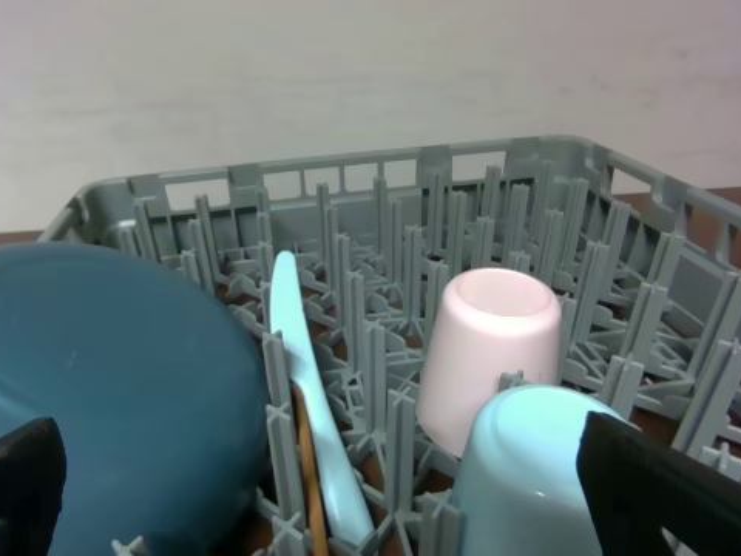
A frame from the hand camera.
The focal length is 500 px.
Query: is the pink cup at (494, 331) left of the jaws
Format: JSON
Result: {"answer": false}
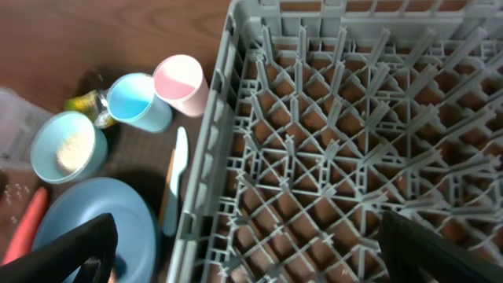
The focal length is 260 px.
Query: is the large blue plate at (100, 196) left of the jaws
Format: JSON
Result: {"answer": true}
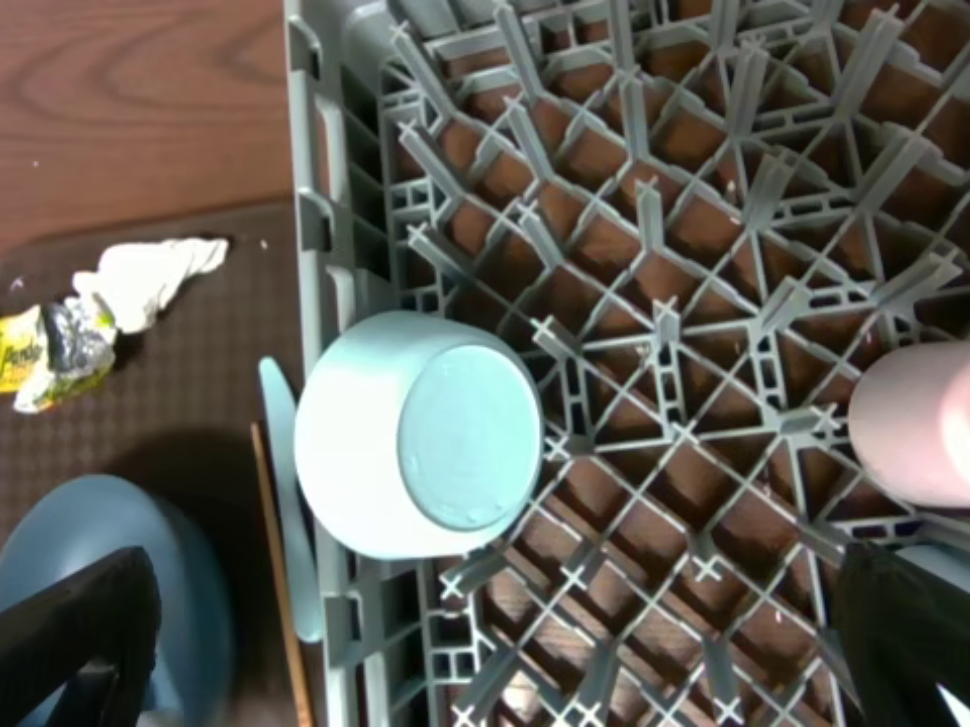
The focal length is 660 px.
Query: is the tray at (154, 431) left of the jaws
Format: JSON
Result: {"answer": true}
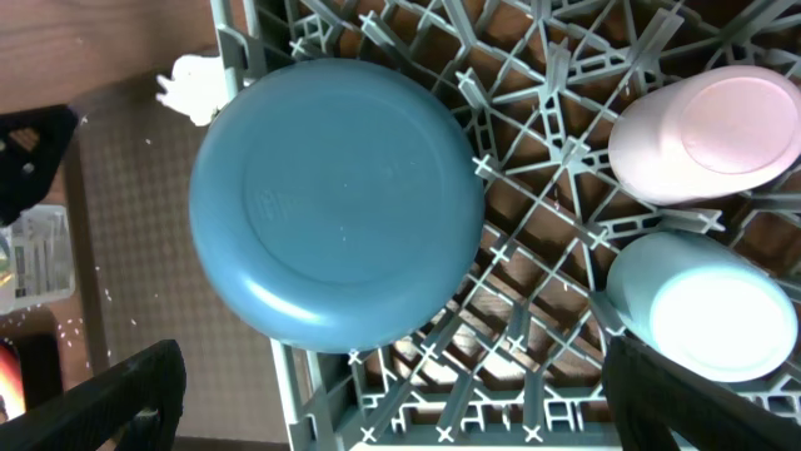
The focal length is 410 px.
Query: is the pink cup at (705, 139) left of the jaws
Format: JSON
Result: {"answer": false}
